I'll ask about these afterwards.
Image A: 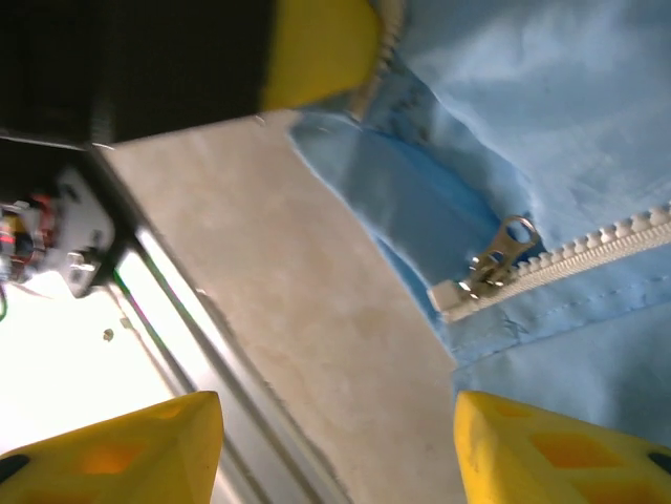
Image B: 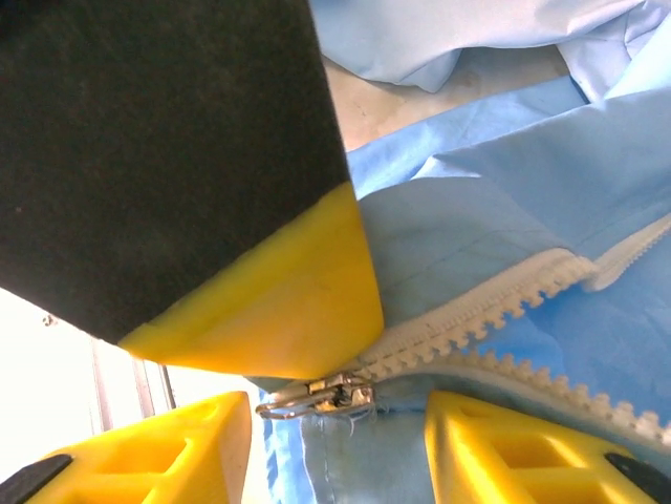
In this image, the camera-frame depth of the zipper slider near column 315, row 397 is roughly 3.2 in.
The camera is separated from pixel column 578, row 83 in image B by 9.4 in.
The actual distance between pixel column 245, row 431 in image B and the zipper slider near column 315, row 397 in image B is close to 0.8 in.
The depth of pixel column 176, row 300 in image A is 9.0 in.
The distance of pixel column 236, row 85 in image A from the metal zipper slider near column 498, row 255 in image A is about 3.5 in.
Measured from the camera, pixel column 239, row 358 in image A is 8.3 in away.
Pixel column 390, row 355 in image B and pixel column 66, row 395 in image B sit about 11.3 in from each other.
